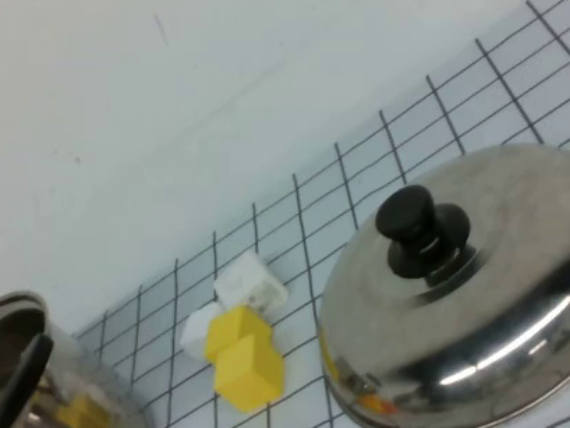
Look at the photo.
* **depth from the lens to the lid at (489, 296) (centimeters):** 47
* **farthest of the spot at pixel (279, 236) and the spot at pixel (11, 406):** spot at pixel (279, 236)
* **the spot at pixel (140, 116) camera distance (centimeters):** 76
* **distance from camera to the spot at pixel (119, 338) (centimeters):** 78
